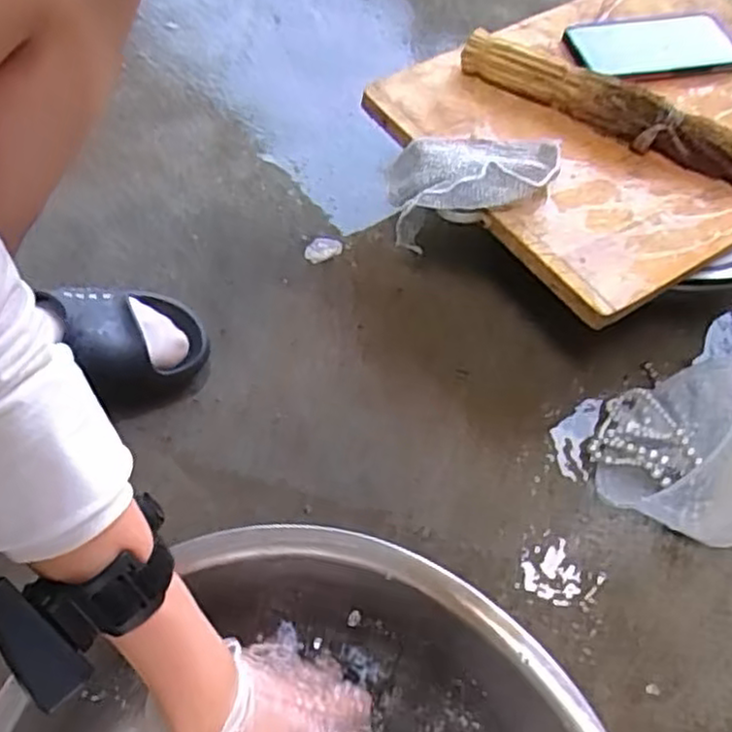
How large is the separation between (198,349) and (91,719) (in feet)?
1.032

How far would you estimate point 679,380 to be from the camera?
2.185ft

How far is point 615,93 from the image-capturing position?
0.684m

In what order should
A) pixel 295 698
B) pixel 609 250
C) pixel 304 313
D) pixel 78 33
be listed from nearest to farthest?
pixel 78 33 → pixel 295 698 → pixel 609 250 → pixel 304 313

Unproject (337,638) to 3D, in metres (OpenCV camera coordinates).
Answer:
(-0.021, 0.186, 0.480)

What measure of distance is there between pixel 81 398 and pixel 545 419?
460 mm

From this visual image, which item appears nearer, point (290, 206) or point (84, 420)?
point (84, 420)

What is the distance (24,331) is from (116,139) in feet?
1.805

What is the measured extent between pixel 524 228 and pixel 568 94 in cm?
16.0

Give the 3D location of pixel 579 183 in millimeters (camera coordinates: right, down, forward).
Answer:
(184, -161, 667)

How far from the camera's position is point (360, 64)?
0.902 m

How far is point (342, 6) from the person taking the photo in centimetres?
97.6

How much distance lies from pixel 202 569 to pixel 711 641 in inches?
16.09

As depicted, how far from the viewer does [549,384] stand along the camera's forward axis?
27.86 inches

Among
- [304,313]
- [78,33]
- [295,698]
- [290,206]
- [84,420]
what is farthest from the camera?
[290,206]

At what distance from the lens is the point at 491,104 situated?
2.339 feet

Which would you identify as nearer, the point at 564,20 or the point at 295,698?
the point at 295,698

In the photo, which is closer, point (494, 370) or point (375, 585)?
point (375, 585)

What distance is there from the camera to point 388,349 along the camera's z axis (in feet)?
2.261

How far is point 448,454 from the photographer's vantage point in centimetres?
65.9

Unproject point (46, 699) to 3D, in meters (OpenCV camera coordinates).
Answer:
(-0.161, 0.168, 0.335)

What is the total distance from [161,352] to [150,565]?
0.298 m

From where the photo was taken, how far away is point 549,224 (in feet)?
2.085
